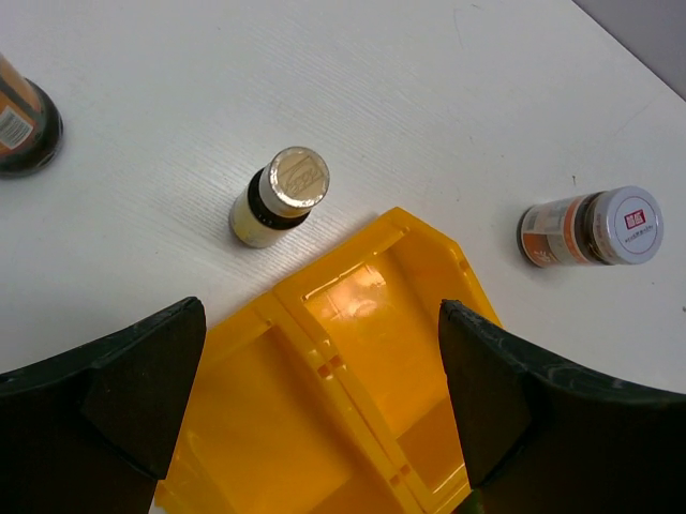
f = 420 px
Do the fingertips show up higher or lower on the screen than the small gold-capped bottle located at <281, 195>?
lower
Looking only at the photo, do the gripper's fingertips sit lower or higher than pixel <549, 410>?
higher
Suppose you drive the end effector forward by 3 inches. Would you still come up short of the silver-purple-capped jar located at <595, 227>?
yes
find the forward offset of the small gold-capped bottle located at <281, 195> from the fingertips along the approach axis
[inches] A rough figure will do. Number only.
2
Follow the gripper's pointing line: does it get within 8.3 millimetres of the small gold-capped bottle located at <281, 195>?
no
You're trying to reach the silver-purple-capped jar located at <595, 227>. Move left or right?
right
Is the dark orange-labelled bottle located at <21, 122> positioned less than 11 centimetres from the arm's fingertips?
no
